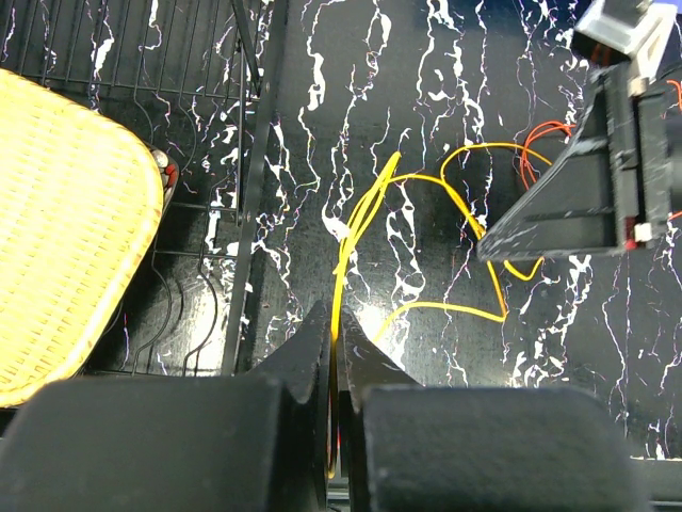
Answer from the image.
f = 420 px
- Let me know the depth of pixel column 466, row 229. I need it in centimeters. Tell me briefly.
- The camera is 36.0 cm from pixel column 466, row 229.
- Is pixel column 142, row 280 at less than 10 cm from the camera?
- No.
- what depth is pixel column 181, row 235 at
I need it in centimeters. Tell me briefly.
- The depth is 32.9 cm.
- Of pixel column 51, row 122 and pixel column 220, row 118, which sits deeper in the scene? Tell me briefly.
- My answer is pixel column 220, row 118.
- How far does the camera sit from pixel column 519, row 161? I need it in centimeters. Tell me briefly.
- I'd say 37.3 cm.
